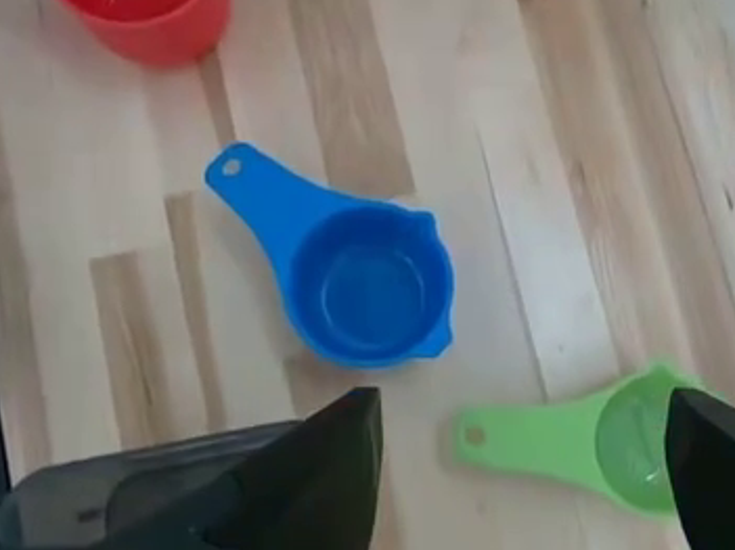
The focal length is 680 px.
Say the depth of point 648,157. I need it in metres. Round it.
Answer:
0.38 m
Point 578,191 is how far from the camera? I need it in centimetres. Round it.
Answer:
38 cm
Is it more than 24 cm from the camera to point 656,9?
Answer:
yes
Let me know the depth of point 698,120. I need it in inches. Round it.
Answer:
15 in
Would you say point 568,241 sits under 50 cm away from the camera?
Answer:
yes
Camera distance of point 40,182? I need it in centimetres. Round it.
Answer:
39 cm
